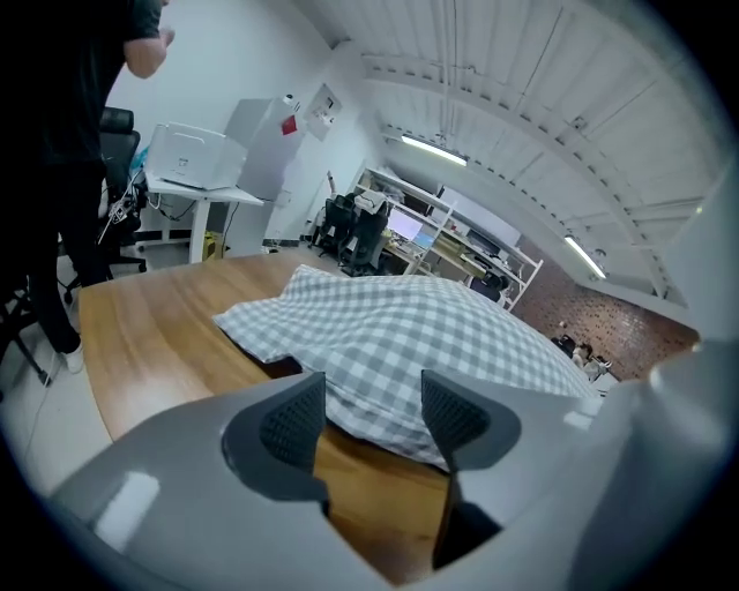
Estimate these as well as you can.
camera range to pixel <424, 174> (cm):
362
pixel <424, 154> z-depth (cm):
325
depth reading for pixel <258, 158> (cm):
107
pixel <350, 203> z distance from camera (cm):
227
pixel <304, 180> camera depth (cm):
210
